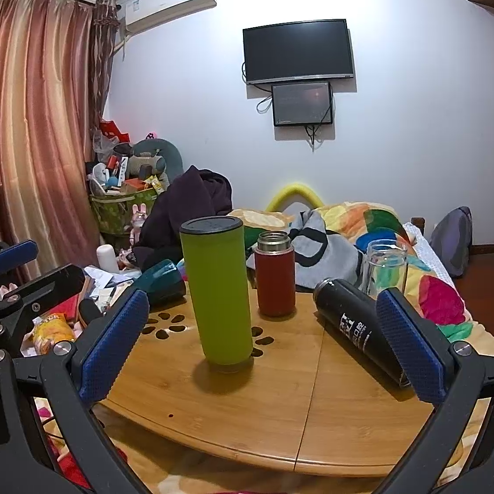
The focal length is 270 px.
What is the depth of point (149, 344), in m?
0.338
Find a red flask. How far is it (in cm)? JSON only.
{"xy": [276, 279], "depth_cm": 39.4}
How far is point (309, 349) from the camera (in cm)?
32.4
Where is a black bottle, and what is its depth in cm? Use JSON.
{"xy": [358, 332], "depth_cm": 28.7}
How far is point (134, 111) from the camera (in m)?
2.094
